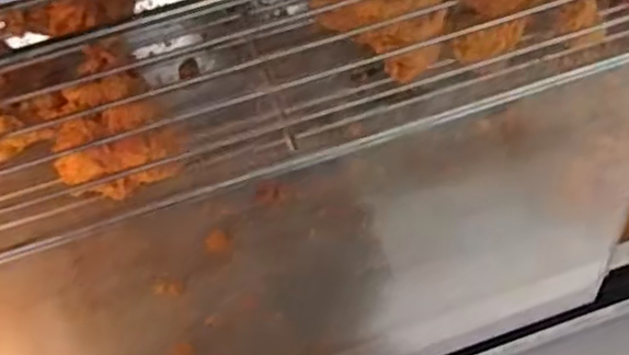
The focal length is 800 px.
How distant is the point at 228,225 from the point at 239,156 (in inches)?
2.24

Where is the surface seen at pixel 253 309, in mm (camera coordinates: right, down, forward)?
(-42, 91, 548)

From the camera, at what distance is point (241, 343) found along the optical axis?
1.762 ft

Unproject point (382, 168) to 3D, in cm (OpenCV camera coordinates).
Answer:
(5.0, -0.7, 58.2)

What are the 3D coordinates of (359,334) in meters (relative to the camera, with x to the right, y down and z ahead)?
(0.031, 0.108, 0.546)

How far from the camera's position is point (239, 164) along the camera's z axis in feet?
1.767

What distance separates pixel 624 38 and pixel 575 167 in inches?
3.69

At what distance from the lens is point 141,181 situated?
51.4cm

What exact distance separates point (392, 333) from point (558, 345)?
1.809 ft

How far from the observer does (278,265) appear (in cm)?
56.0

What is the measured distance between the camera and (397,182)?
58.0 centimetres

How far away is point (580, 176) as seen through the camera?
0.550 metres

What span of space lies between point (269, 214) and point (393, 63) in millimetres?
138

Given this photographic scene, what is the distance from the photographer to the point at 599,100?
2.004 feet

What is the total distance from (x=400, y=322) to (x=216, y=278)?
131mm

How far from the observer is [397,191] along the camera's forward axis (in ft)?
1.895

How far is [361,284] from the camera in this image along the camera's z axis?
56.0cm

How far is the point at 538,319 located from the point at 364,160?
6.43 inches
